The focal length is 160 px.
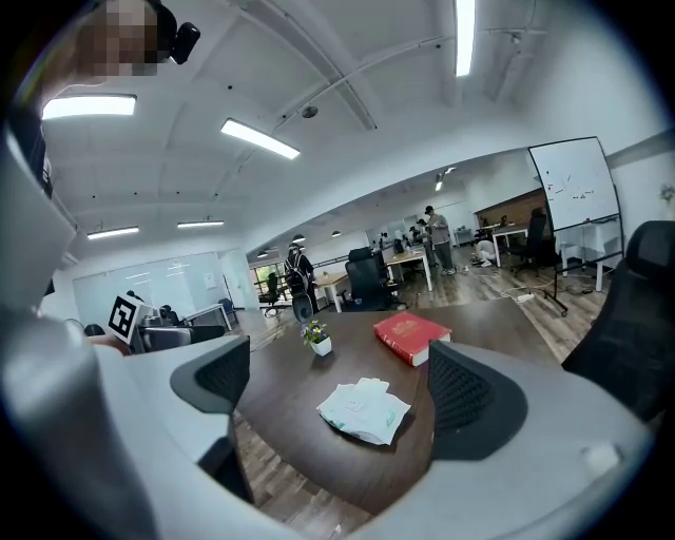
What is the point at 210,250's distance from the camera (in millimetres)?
4509

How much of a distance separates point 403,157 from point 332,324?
3.062m

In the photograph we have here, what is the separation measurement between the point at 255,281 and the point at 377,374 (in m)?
5.716

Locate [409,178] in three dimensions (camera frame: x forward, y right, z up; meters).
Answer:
(2.547, 1.318, 1.555)

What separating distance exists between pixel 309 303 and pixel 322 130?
3.269 metres

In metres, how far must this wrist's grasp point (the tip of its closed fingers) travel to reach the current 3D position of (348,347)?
0.618

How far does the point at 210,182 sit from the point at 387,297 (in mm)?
4800

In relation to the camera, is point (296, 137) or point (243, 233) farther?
point (243, 233)

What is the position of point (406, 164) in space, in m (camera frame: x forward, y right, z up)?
(2.491, 1.266, 1.828)

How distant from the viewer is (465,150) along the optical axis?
75.63 inches

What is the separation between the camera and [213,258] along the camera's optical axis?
4.625 m

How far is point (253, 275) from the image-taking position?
5.305 metres

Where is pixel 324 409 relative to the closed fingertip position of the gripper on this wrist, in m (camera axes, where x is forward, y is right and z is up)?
(0.213, -0.024, -0.312)

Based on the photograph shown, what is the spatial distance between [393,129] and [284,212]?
3318 mm

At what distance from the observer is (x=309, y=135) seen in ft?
8.830

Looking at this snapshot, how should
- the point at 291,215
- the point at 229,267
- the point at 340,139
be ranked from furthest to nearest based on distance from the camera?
the point at 229,267 → the point at 291,215 → the point at 340,139

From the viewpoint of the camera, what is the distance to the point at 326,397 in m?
0.393

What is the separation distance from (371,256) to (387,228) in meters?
3.939

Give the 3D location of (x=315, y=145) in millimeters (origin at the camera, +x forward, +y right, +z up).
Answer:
(3029, -460, 2635)

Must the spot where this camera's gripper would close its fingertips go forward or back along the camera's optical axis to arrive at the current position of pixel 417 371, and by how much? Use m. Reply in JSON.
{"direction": "forward", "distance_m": 0.285}

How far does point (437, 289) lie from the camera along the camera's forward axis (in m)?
2.795

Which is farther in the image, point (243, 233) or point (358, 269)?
point (243, 233)

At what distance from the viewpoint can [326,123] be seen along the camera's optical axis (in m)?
2.466

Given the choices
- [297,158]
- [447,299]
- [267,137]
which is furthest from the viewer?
[297,158]

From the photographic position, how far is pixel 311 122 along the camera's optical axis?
2355 millimetres

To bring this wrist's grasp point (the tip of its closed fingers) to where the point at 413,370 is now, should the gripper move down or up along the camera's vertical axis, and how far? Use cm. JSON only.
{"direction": "down", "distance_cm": 26.4}

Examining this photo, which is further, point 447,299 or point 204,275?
point 204,275
